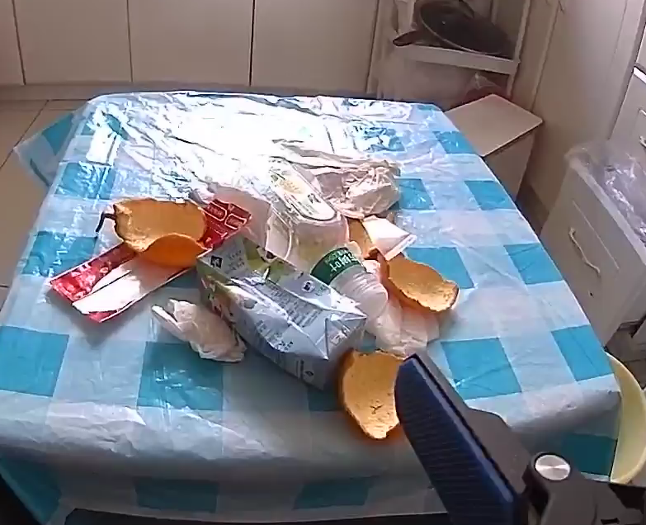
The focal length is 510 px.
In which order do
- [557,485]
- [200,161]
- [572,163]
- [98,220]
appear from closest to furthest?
[557,485], [98,220], [200,161], [572,163]

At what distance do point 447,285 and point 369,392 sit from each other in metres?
0.14

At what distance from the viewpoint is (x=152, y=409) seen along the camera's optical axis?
0.30 m

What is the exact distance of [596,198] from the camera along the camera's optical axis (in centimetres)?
89.0

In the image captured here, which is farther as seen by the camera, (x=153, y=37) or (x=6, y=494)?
(x=153, y=37)

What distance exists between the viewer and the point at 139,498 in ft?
1.02

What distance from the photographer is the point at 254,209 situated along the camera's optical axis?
1.299 ft

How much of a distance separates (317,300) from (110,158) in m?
0.30

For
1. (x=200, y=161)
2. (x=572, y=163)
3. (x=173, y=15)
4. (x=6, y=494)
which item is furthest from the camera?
(x=173, y=15)

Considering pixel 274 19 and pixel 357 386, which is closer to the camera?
pixel 357 386

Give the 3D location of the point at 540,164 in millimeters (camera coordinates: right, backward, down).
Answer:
(580, -1225, -233)

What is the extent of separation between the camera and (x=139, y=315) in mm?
355

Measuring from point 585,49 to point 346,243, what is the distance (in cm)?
96.8

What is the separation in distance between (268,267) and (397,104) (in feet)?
1.36

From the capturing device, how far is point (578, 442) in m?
0.36

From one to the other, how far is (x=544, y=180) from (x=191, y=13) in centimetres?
106.5

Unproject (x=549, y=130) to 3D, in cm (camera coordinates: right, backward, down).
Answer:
(59.3, -117.7, -30.8)

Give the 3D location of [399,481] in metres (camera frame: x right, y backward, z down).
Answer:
(0.063, -0.345, 0.158)

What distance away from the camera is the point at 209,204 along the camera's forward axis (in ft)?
1.40

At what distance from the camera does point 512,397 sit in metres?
0.35

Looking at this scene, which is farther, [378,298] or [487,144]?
[487,144]

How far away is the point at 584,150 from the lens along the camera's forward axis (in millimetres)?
908

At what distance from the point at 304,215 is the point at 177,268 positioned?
110 millimetres
